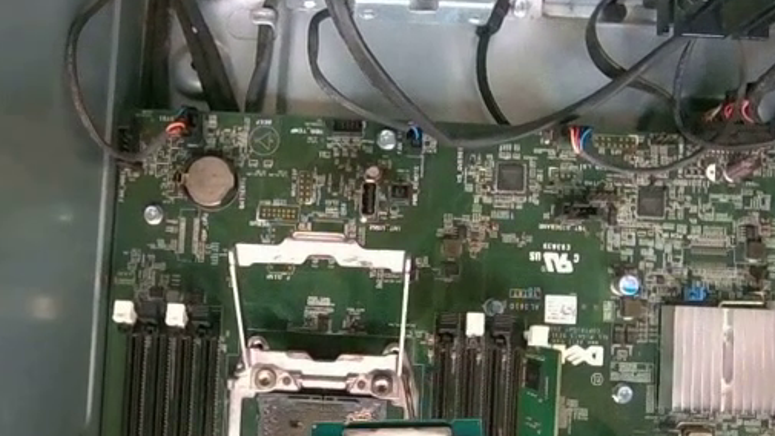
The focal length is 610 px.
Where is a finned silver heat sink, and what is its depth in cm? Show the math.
Pixel: (722, 355)
Endpoints: (720, 415), (723, 308)
Size in pixels = √((723 − 720)² + (415 − 308)²) = 107 px
Actual size ≈ 4.2 cm
Depth = focal length × actual size / size in pixels = 610 × 4.2 / 107 = 23.9 cm
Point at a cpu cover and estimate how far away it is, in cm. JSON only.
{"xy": [324, 255], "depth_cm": 24.8}
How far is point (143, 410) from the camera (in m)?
0.25
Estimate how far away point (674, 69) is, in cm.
25.2
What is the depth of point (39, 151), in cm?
19.9
